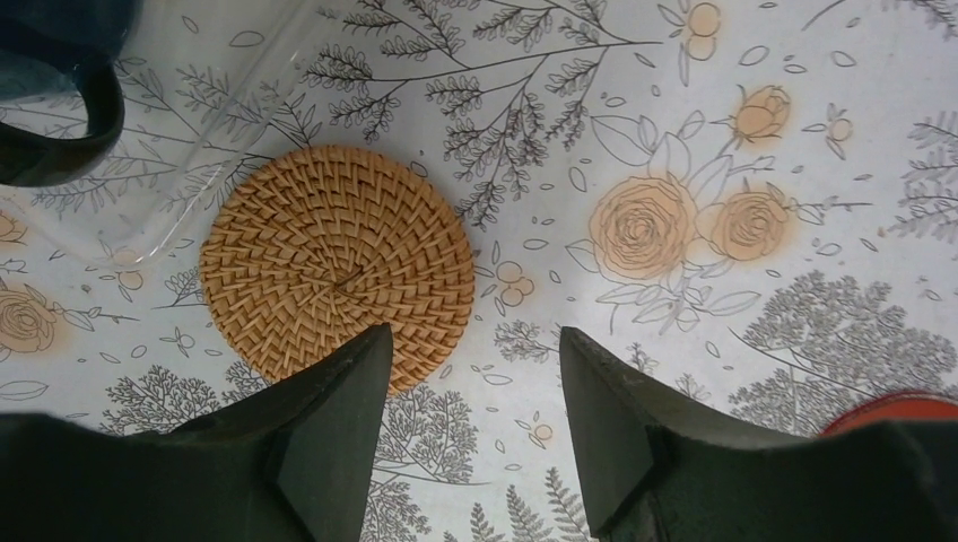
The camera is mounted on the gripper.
A crop window starts centred on the image; to bring it closer to the red coaster at x=906, y=405, should it slide right or left? Answer: right
After spinning the image a full circle, would the red coaster at x=906, y=405 lie left or right of centre? Answer: right
